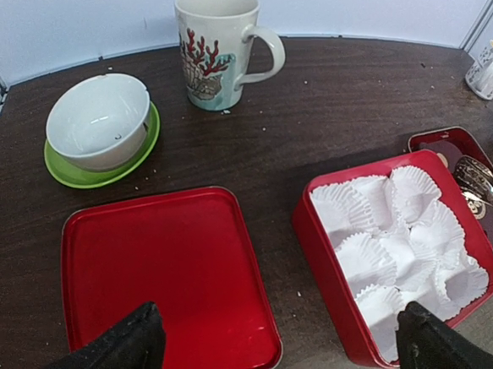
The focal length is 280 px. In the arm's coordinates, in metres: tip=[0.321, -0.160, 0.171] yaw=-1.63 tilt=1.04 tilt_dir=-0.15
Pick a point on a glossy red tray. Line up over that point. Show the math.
Glossy red tray: at (173, 250)
Spot straight below the gripper: (250, 337)
Gap right in the picture ≈ -0.077 m
Gap up in the picture ≈ 0.074 m
Picture right, in the arm's axes = (cos(yaw), sin(yaw)) = (cos(-1.63), sin(-1.63)) = (-0.059, -0.998)
Picture up, in the arm's axes = (-sin(yaw), cos(yaw)) = (0.998, -0.059)
Move = gap right × picture right + gap up × picture up = -0.077 × (-0.059, -0.998) + 0.074 × (0.998, -0.059) = (0.078, 0.072) m
Target = tip + move = (0.321, -0.160) + (0.078, 0.072) = (0.399, -0.088) m
Distance to move = √(0.078² + 0.072²) = 0.106 m
Lined up to begin with (within 0.02 m)? 0.106 ≥ 0.02, so no
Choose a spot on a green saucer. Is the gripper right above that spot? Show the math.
Green saucer: at (70, 175)
Spot straight below the gripper: (250, 337)
Gap right in the picture ≈ -0.213 m
Gap up in the picture ≈ 0.135 m
Picture right, in the arm's axes = (cos(yaw), sin(yaw)) = (cos(-1.63), sin(-1.63)) = (-0.059, -0.998)
Picture up, in the arm's axes = (-sin(yaw), cos(yaw)) = (0.998, -0.059)
Move = gap right × picture right + gap up × picture up = -0.213 × (-0.059, -0.998) + 0.135 × (0.998, -0.059) = (0.147, 0.205) m
Target = tip + move = (0.321, -0.160) + (0.147, 0.205) = (0.468, 0.045) m
Distance to move = √(0.147² + 0.205²) = 0.252 m
Lined up (within 0.02 m)? 0.252 ≥ 0.02, so no
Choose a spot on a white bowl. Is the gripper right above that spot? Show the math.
White bowl: at (96, 128)
Spot straight below the gripper: (250, 337)
Gap right in the picture ≈ -0.199 m
Gap up in the picture ≈ 0.197 m
Picture right, in the arm's axes = (cos(yaw), sin(yaw)) = (cos(-1.63), sin(-1.63)) = (-0.059, -0.998)
Picture up, in the arm's axes = (-sin(yaw), cos(yaw)) = (0.998, -0.059)
Move = gap right × picture right + gap up × picture up = -0.199 × (-0.059, -0.998) + 0.197 × (0.998, -0.059) = (0.208, 0.187) m
Target = tip + move = (0.321, -0.160) + (0.208, 0.187) = (0.529, 0.027) m
Distance to move = √(0.208² + 0.187²) = 0.280 m
Lined up (within 0.02 m)? 0.280 ≥ 0.02, so no
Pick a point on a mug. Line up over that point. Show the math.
Mug: at (213, 52)
Spot straight below the gripper: (250, 337)
Gap right in the picture ≈ -0.064 m
Gap up in the picture ≈ 0.251 m
Picture right, in the arm's axes = (cos(yaw), sin(yaw)) = (cos(-1.63), sin(-1.63)) = (-0.059, -0.998)
Picture up, in the arm's axes = (-sin(yaw), cos(yaw)) = (0.998, -0.059)
Move = gap right × picture right + gap up × picture up = -0.064 × (-0.059, -0.998) + 0.251 × (0.998, -0.059) = (0.254, 0.049) m
Target = tip + move = (0.321, -0.160) + (0.254, 0.049) = (0.575, -0.111) m
Distance to move = √(0.254² + 0.049²) = 0.259 m
Lined up to begin with (within 0.02 m)? 0.259 ≥ 0.02, so no
